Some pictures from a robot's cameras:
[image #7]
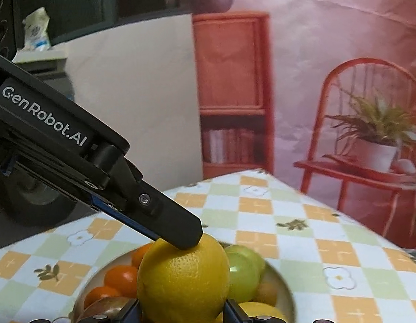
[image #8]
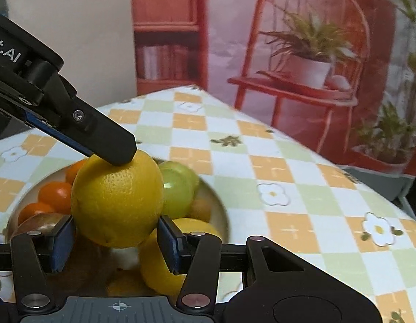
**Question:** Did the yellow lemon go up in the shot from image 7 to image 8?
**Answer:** Yes.

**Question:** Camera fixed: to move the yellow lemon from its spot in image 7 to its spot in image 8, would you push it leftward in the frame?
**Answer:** Yes.

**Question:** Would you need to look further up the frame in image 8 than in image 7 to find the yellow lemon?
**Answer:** Yes.

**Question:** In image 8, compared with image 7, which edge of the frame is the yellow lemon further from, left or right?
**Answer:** Right.

